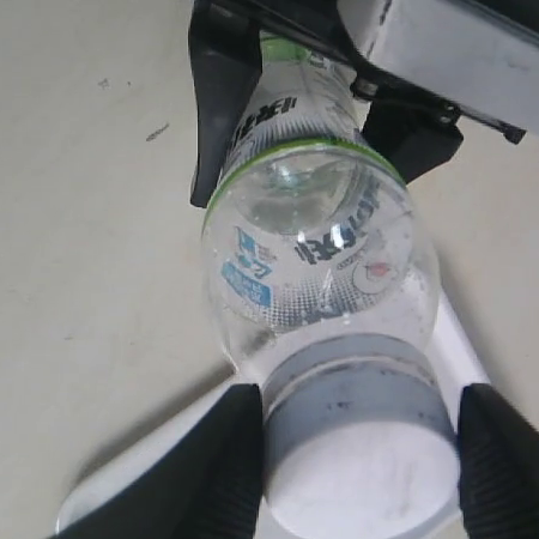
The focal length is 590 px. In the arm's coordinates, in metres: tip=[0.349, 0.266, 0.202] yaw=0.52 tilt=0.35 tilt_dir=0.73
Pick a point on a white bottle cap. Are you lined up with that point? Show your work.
White bottle cap: pixel (359, 468)
Where the gripper would land: (213, 212)
Offset right in the image ≈ -0.009 m (as if seen from straight overhead; perspective puts the point's pixel right of the landing spot)
Offset up in the image ≈ 0.008 m (as if seen from straight overhead; perspective puts the point's pixel below the landing spot)
Image right, in the arm's axes = (cos(yaw), sin(yaw)) = (cos(0.52), sin(0.52)) = (0.868, 0.497)
Image up, in the arm's axes = (-sin(yaw), cos(yaw)) = (-0.497, 0.868)
Move = offset right × image right + offset up × image up = -0.009 × (0.868, 0.497) + 0.008 × (-0.497, 0.868) = (-0.012, 0.002) m
Target = tip + move = (0.349, 0.266) + (-0.012, 0.002) = (0.337, 0.268) m
Distance to move = √((-0.012)² + 0.002²) = 0.012 m
Lined up (within 0.02 m)? 0.012 < 0.02, so yes
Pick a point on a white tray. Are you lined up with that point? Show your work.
White tray: pixel (108, 482)
Where the gripper would land: (213, 212)
Offset right in the image ≈ -0.064 m
Offset up in the image ≈ -0.149 m
Image right, in the arm's axes = (cos(yaw), sin(yaw)) = (cos(0.52), sin(0.52)) = (0.868, 0.497)
Image up, in the arm's axes = (-sin(yaw), cos(yaw)) = (-0.497, 0.868)
Move = offset right × image right + offset up × image up = -0.064 × (0.868, 0.497) + (-0.149) × (-0.497, 0.868) = (0.019, -0.161) m
Target = tip + move = (0.349, 0.266) + (0.019, -0.161) = (0.368, 0.105) m
Distance to move = √(0.019² + (-0.161)²) = 0.162 m
Lined up (within 0.02 m)? 0.162 ≥ 0.02, so no
